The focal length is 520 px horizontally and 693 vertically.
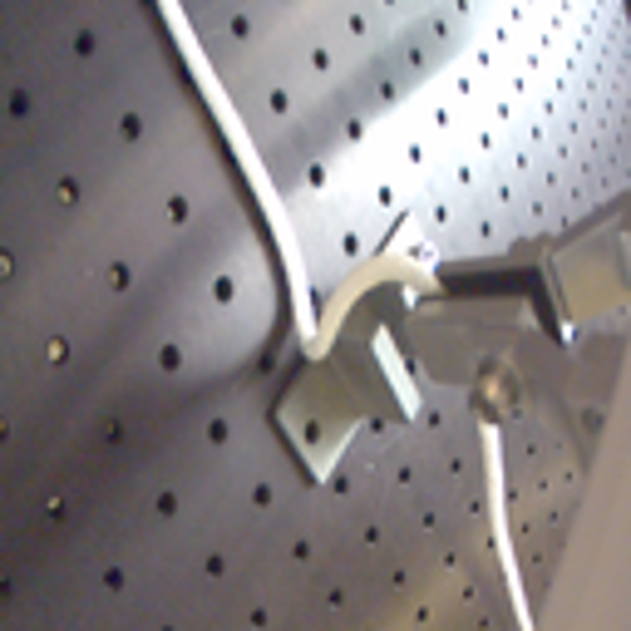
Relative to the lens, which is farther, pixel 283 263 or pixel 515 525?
pixel 515 525

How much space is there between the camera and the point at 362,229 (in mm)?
201

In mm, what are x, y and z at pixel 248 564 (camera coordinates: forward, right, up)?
(174, -25, -65)

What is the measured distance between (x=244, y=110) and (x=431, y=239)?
0.10 meters

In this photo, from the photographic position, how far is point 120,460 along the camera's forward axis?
148 millimetres

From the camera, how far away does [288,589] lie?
18.4 cm

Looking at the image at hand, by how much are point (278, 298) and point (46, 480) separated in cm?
8.9

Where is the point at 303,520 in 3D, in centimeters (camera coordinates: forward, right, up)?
(18.7, -0.6, -5.6)

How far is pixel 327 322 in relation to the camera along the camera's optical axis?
0.548 feet

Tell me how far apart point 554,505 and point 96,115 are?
0.30 metres

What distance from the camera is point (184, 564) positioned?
160 mm

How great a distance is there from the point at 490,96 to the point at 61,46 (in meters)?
0.20

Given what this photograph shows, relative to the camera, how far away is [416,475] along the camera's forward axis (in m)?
0.22

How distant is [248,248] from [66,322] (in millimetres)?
63

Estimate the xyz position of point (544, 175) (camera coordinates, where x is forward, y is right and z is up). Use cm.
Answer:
(28.1, 13.2, 6.4)

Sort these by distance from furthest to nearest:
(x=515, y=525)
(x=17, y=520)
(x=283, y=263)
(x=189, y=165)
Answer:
(x=515, y=525) → (x=283, y=263) → (x=189, y=165) → (x=17, y=520)

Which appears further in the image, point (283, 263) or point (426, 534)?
point (426, 534)

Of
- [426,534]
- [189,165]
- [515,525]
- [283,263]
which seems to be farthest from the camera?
[515,525]

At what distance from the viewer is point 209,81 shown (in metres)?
0.15

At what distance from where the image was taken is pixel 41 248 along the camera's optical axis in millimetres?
133

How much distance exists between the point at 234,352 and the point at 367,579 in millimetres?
96

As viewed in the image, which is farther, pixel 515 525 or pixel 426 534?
pixel 515 525

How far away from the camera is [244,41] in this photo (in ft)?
0.55
